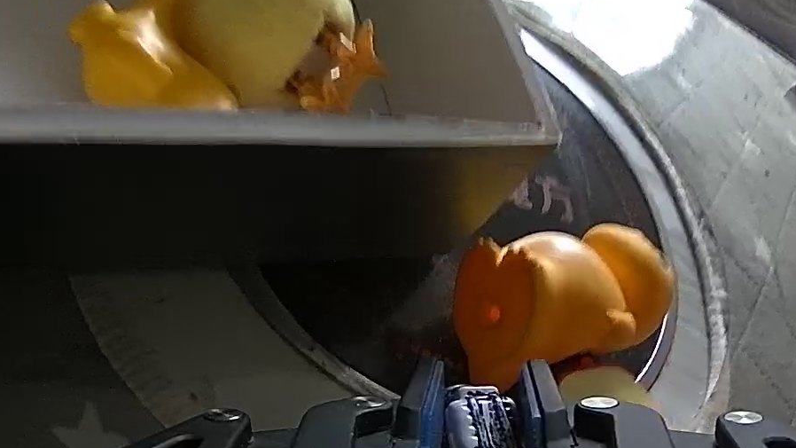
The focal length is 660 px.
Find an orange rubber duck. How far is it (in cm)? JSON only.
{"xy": [557, 292], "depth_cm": 19.7}
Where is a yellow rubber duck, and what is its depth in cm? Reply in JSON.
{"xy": [142, 58], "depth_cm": 16.4}
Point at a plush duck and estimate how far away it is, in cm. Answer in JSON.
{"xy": [266, 11], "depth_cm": 18.7}
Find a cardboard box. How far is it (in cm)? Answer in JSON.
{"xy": [160, 125], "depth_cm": 12.3}
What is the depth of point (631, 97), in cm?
39.9
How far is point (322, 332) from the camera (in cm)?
19.3
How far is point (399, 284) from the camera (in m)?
0.221
